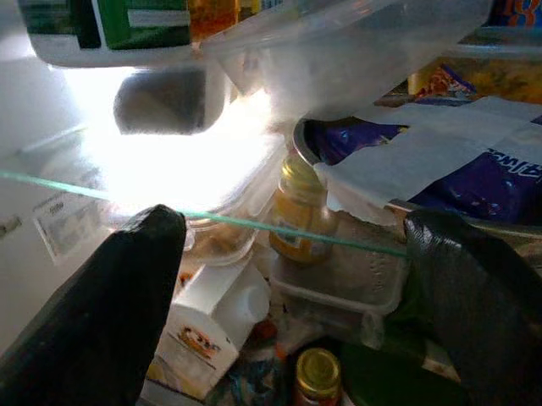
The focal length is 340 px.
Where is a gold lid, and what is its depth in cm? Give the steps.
Location: (318, 367)
Endpoints: (296, 373), (340, 373)
Apparent size = 340 - 296 = 44 px
Actual size: about 3.4 cm
Distance = focal length * actual size / apparent size = 340 * 3.4 / 44 = 26.3 cm
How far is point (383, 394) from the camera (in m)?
0.267
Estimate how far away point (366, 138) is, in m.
0.161
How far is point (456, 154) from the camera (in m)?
0.142
